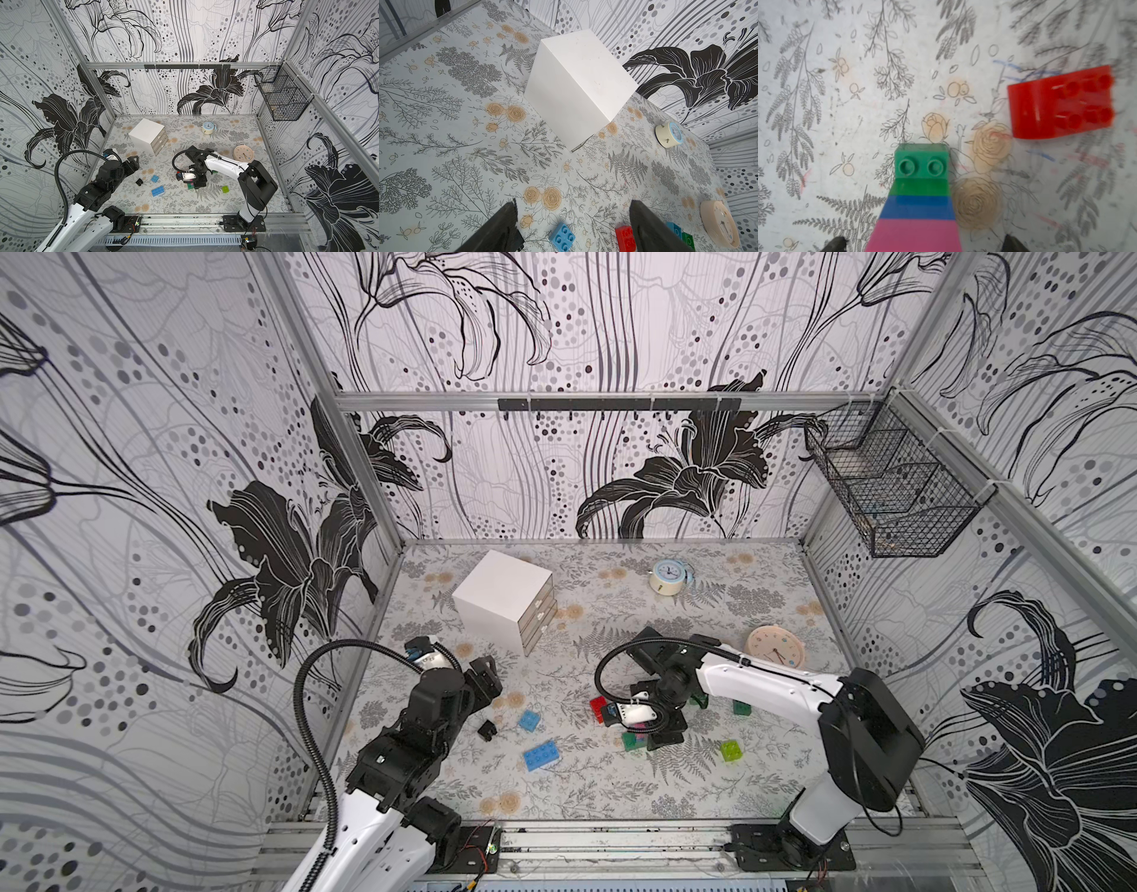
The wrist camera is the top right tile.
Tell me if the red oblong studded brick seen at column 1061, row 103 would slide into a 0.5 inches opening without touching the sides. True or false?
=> false
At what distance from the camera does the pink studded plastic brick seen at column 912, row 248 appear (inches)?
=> 2.5 inches
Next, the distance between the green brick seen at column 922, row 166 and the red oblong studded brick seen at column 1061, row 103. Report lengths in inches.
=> 3.2 inches
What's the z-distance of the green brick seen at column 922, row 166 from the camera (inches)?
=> 4.4 inches
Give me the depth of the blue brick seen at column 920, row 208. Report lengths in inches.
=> 3.4 inches
